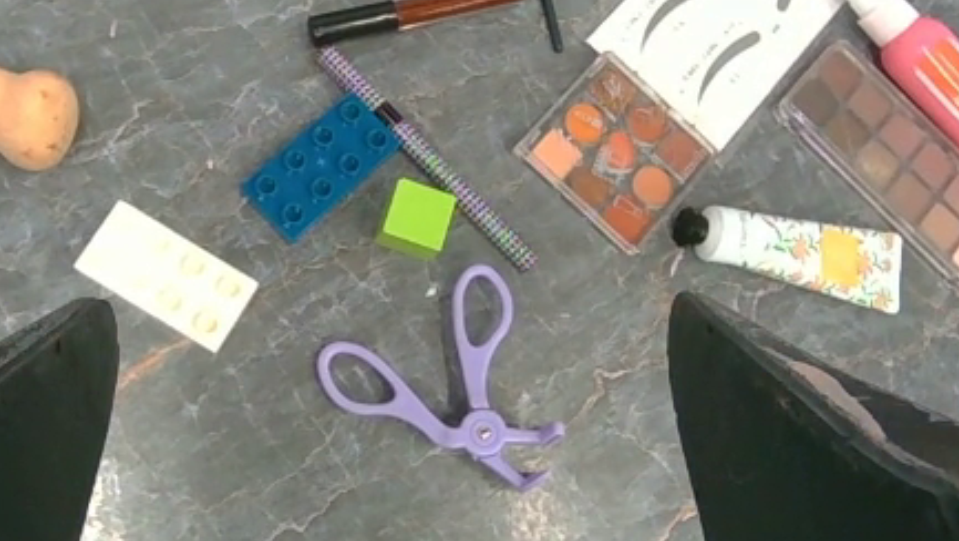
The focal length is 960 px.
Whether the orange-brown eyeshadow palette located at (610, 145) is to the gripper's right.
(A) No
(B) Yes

(B) Yes

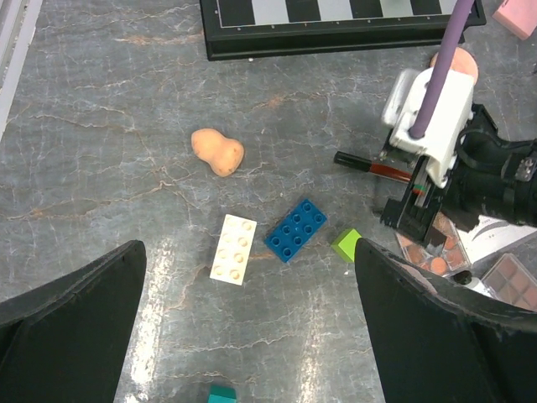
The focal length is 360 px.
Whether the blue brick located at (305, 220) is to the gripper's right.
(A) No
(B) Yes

(B) Yes

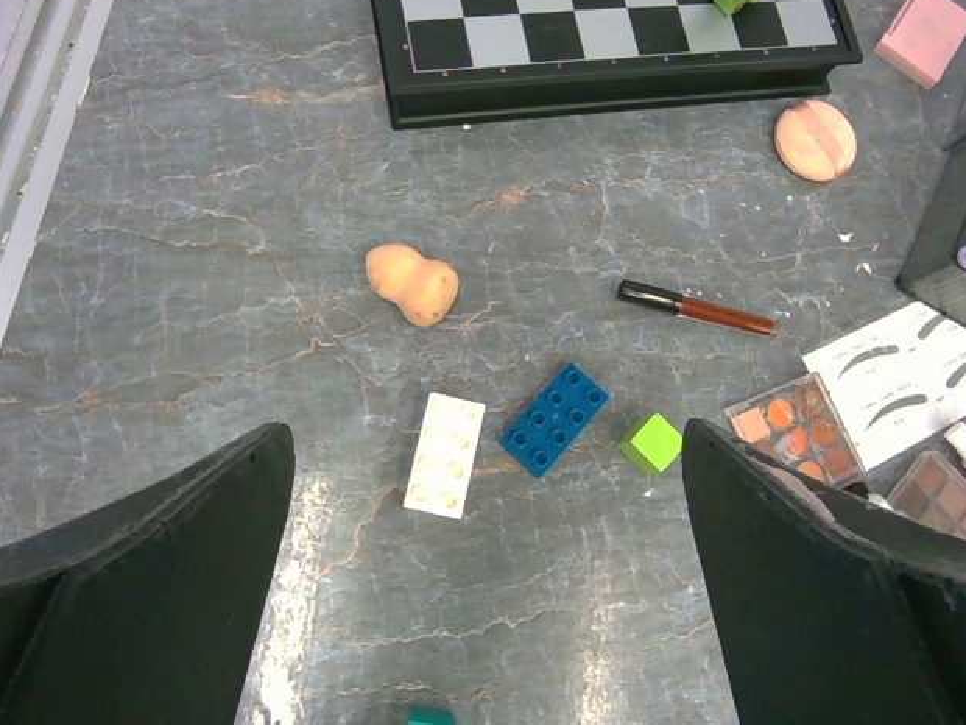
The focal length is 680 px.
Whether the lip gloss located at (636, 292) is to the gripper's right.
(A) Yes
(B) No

(A) Yes

